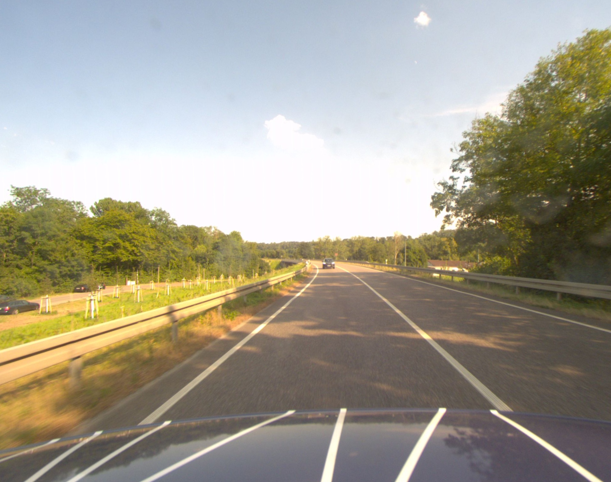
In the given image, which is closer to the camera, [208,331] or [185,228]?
[208,331]

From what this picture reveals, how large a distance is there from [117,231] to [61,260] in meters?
14.6

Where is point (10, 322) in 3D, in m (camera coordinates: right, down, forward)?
(-27.34, 7.84, 30.81)

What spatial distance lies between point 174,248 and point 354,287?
74.6 metres

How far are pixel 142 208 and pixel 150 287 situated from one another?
24.7 meters

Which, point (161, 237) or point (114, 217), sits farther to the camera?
point (161, 237)

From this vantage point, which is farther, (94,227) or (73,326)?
(94,227)

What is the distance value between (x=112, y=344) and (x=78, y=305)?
4641 centimetres

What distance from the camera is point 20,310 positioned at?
35645mm

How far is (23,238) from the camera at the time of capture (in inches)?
2125

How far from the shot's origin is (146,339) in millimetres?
4631

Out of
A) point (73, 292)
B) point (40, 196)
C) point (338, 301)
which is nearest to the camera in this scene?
point (338, 301)

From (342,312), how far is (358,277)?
49.2ft

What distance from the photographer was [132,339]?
4.57 metres

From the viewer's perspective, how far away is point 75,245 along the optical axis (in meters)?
58.3

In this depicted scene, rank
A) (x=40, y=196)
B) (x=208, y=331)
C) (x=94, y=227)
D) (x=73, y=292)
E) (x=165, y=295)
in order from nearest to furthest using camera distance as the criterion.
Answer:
(x=208, y=331) < (x=165, y=295) < (x=73, y=292) < (x=94, y=227) < (x=40, y=196)

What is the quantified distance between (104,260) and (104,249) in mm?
3682

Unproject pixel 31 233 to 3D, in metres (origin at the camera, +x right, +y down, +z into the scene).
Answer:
(-41.84, -0.82, 51.41)

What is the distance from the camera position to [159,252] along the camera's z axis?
77904 mm

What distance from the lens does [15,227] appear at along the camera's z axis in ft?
165

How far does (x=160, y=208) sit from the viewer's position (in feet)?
281

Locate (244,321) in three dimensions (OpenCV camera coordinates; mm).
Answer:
(-1614, 2178, 7972)

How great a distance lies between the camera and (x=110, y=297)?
48.9 metres
